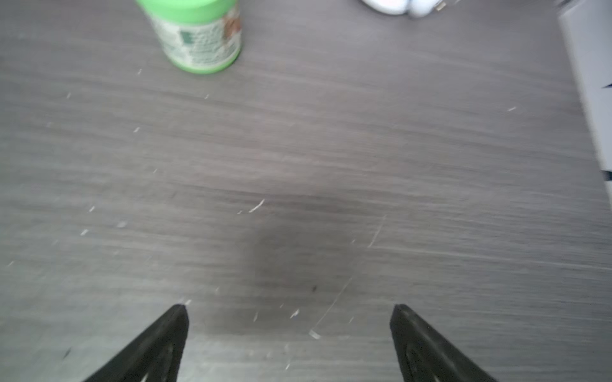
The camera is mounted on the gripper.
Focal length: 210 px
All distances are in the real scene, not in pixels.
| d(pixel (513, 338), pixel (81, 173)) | 32.9 cm |
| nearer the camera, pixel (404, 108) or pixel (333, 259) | Pixel (333, 259) |
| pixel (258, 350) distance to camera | 13.6 cm |
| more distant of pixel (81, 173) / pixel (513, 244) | Pixel (513, 244) |
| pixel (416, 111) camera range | 19.9 cm |
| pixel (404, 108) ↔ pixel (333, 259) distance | 14.6 cm |
